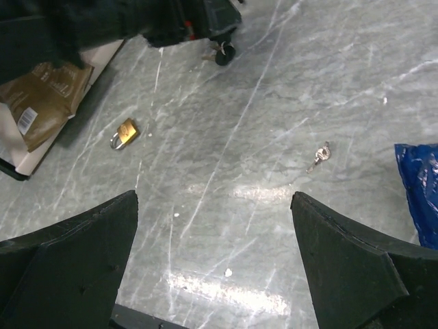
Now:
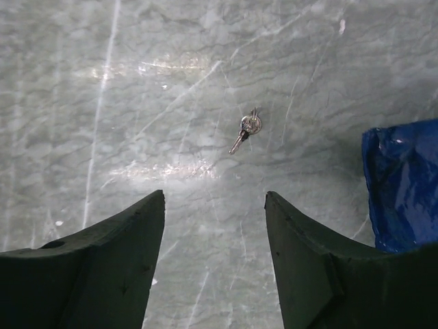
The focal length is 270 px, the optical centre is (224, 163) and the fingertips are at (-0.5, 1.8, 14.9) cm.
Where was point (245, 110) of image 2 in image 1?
[320, 146]
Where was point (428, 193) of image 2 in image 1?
out of view
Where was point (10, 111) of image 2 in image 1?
[178, 141]
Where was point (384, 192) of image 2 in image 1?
[417, 190]
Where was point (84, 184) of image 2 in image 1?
[203, 187]
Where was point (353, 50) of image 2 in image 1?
[393, 113]
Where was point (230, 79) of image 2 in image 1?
[313, 128]
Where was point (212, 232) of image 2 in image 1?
[285, 232]
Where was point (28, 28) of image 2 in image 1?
[205, 101]
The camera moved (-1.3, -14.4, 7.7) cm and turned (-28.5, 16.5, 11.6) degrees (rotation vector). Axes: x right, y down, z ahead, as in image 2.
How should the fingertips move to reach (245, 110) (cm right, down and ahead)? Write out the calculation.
Match in image 1: (320, 146)
Lens distortion: small
With the camera's turn undone = (320, 146) rotated by (28.5, -16.5, -11.6) degrees = (226, -15)
Parallax in y = -15 − 110 = -125 px
Pixels from centre = -15 − 163 = -178 px
Depth = (focal length × move down − pixels from centre × move ahead) ÷ parallax = (270 × (-14.4) − (-178) × 7.7) ÷ (-125) = (-3888 − (-1370.6)) ÷ (-125) = -2517.4 ÷ (-125) = 20.1 cm
Right of the camera = (x − centre x) × depth ÷ focal length = (245 − 224) × 20.1 ÷ 270 = 1.6 cm
Down from the camera = (y − centre y) × depth ÷ focal length = (110 − 163) × 20.1 ÷ 270 = -3.9 cm
From the fingertips = (right, down, depth) − fingertips = (1.6, -3.9, 20.1) − (-0.5, 1.8, 14.9) = (2.1, -5.7, 5.2) cm
Between the fingers? no
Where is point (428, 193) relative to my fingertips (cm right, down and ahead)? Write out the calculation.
Match in image 1: out of view, so can't triangulate
Estimated depth ≈ 15.4 cm
Right of the camera ≈ 11.8 cm
Down from the camera ≈ 1.8 cm
From the fingertips = (right, down, depth) − fingertips = (11.8, 1.8, 15.4) − (-0.5, 1.8, 14.9) = (12.3, 0.0, 0.5) cm
Between the fingers? no
